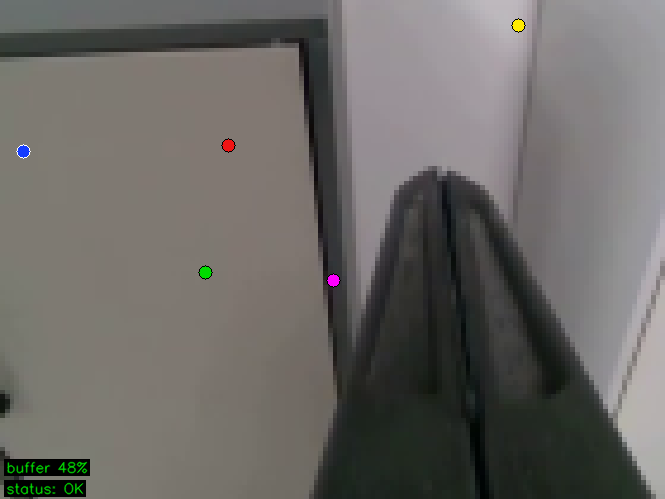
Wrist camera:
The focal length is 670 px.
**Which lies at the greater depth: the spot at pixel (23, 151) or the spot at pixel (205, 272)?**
The spot at pixel (205, 272)

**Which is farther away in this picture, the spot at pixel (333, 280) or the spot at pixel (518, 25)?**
The spot at pixel (518, 25)

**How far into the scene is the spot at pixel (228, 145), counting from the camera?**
35.1 centimetres

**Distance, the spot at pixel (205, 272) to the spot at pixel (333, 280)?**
7.7 centimetres

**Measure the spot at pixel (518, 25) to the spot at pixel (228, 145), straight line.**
35.4 centimetres

